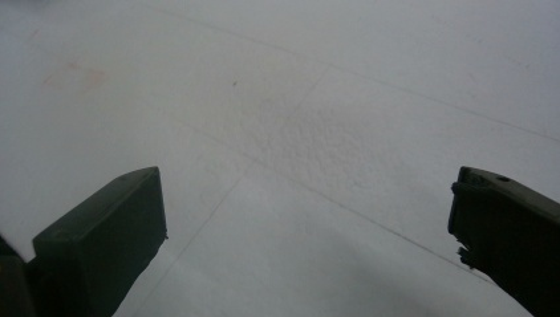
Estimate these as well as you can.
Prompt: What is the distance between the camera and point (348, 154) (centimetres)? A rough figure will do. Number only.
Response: 17

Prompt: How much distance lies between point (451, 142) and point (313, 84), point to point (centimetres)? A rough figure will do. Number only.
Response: 9

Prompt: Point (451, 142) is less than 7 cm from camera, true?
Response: No.

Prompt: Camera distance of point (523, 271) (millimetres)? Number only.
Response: 65

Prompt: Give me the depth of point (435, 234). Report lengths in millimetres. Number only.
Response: 138

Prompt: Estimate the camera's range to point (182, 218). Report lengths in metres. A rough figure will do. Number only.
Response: 0.15

